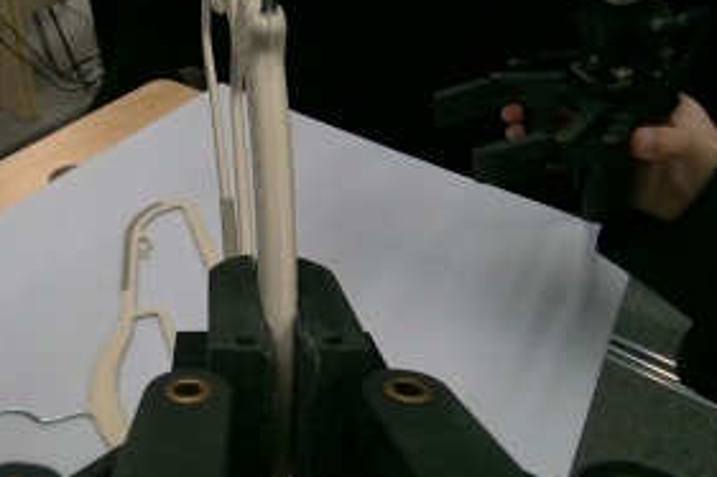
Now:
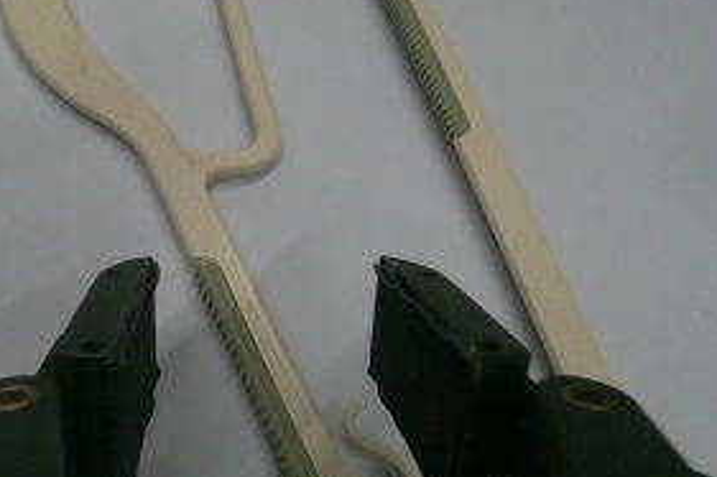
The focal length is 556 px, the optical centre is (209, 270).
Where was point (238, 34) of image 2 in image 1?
hidden
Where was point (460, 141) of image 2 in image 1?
hidden
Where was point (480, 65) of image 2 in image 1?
hidden
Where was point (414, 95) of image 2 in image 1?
hidden
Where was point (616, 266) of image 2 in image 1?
out of view
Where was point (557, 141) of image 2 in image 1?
hidden
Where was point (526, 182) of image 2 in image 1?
hidden
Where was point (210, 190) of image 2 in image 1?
out of view
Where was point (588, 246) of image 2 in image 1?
out of view
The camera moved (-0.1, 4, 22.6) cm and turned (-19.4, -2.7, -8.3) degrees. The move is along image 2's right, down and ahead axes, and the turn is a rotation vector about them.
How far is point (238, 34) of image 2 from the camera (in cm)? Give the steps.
In image 1: hidden, so can't triangulate
Depth by eye ≈ 16.1 cm
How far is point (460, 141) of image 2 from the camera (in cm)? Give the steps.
In image 1: hidden, so can't triangulate
Depth by eye ≈ 14.8 cm
